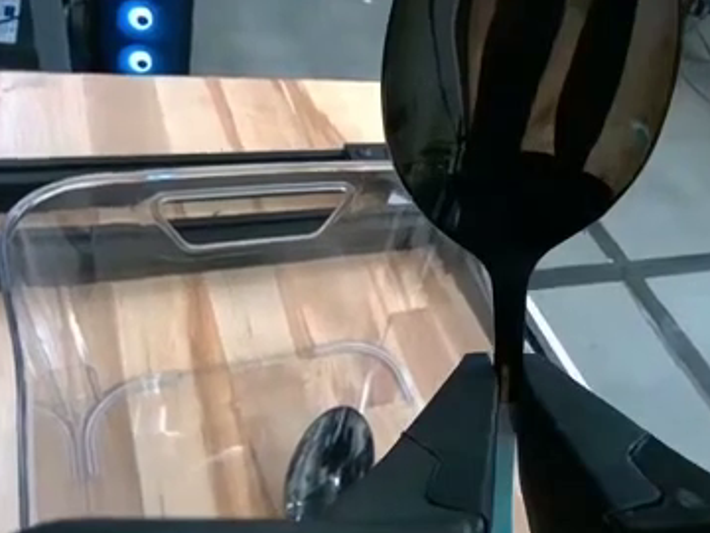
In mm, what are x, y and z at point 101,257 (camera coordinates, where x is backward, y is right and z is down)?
(-332, -120, -4)

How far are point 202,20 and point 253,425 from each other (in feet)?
7.579

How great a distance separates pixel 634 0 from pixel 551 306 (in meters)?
1.593

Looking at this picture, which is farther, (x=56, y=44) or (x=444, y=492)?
(x=56, y=44)

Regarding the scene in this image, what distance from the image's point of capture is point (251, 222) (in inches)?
14.12

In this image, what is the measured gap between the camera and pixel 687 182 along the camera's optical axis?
2189mm

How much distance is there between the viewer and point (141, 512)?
10.28 inches

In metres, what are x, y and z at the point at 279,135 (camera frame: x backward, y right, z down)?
(-0.450, -0.049, -0.089)

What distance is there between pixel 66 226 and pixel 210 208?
0.123 m

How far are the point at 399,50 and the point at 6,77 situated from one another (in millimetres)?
420

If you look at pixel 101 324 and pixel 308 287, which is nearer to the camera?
pixel 101 324

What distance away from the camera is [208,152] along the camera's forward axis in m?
0.424

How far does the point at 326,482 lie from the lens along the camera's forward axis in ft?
0.843

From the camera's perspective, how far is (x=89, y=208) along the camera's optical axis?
235mm

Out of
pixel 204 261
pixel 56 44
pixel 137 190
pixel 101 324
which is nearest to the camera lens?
pixel 137 190

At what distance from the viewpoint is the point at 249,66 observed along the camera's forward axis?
2.188 metres

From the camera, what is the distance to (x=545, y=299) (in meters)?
1.622
